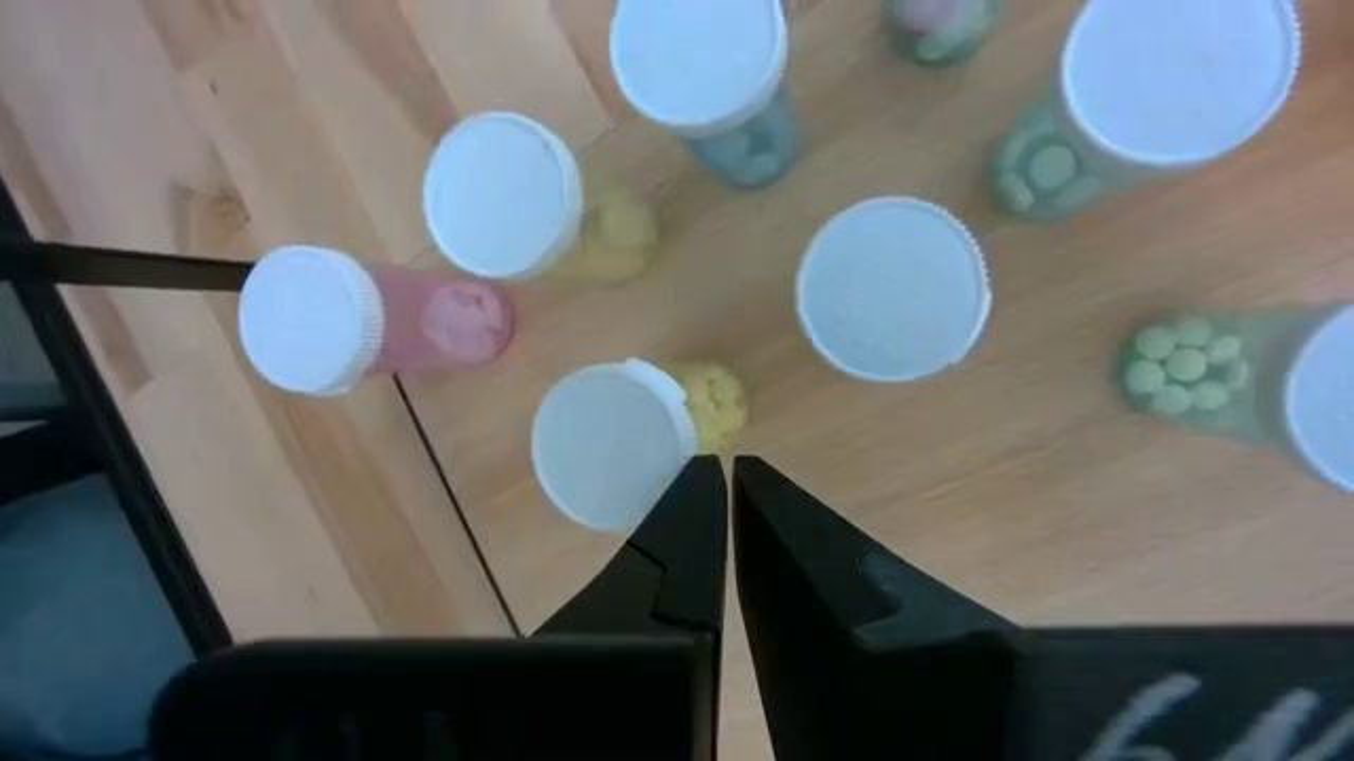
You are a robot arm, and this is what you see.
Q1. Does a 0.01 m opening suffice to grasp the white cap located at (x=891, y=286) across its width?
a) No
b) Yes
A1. a) No

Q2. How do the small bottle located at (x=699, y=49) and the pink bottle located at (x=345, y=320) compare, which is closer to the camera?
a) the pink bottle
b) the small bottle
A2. b) the small bottle

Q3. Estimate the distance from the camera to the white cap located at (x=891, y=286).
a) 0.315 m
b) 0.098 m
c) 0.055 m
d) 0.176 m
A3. b) 0.098 m

